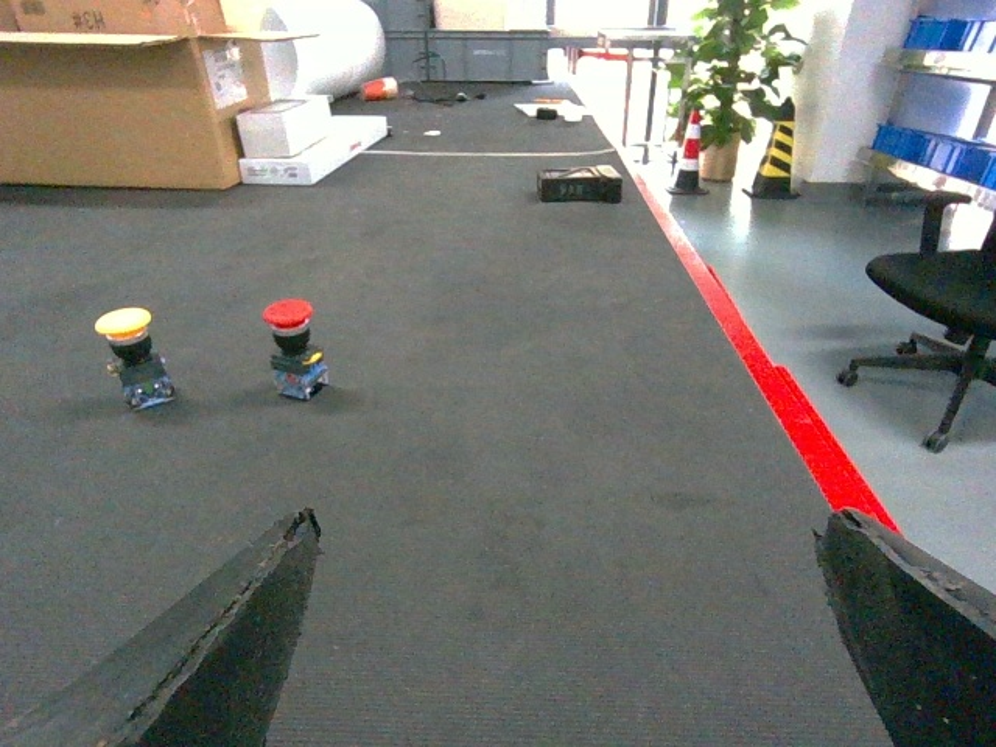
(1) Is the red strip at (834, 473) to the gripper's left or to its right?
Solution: Right.
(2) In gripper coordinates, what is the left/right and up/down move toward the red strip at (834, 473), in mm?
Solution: Right by 227 mm, down by 215 mm.
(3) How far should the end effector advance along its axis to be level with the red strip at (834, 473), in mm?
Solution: 291 mm.
